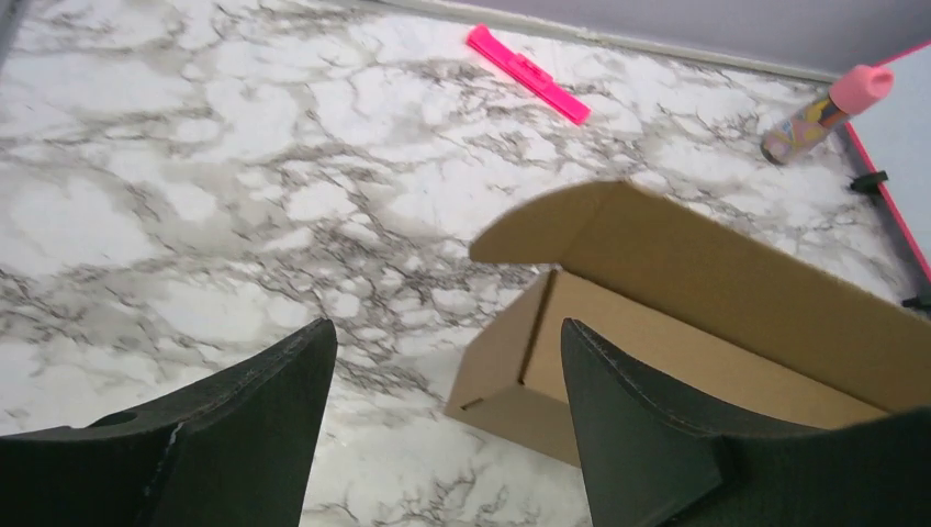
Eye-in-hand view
What is the remaining forward travel for the fingers to reach the box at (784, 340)?
3.7 cm.
Q: lateral offset of the box from the end effector's fingertips.
That's 15.9 cm to the right.
